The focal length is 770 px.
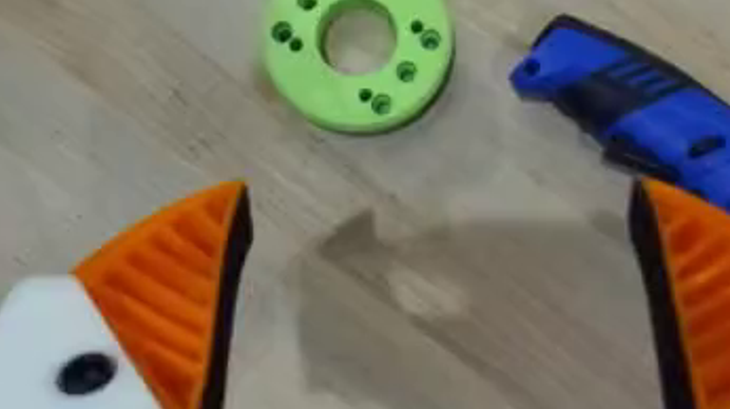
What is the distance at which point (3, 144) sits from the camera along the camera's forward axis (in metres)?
0.389

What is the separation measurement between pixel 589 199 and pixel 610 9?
0.314 ft

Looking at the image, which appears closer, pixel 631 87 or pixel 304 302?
pixel 631 87

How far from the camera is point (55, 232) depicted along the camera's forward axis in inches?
15.19

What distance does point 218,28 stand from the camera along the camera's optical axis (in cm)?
38.4

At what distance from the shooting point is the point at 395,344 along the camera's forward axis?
1.225 ft

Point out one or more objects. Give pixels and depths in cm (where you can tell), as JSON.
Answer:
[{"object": "blue-handled screwdriver", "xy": [718, 171], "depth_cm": 32.5}, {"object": "ring", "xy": [359, 43]}]

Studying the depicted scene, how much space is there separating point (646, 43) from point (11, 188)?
318mm

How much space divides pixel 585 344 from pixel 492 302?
0.160 ft

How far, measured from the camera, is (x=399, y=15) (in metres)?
0.357

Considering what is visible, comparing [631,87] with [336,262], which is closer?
[631,87]

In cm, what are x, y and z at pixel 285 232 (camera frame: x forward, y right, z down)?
(37.8, -3.7, 1.3)

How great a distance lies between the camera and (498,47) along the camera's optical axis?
1.228ft

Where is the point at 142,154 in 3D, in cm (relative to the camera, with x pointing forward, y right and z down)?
(38.4, -10.7, -2.5)

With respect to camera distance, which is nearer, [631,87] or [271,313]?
[631,87]

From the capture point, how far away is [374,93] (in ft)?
1.172

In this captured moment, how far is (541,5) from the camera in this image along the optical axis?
373mm

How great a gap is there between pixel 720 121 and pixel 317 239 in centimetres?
19.4
